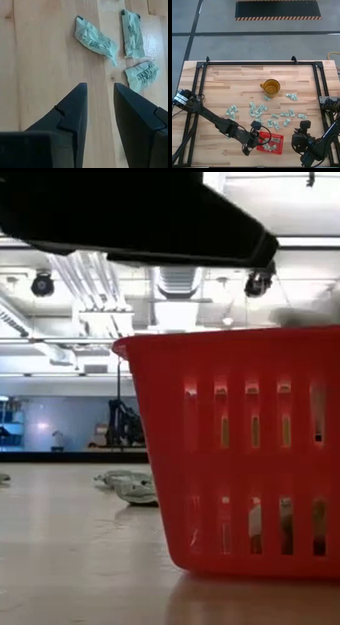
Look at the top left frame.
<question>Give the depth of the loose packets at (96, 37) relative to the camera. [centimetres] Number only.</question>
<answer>19.4</answer>
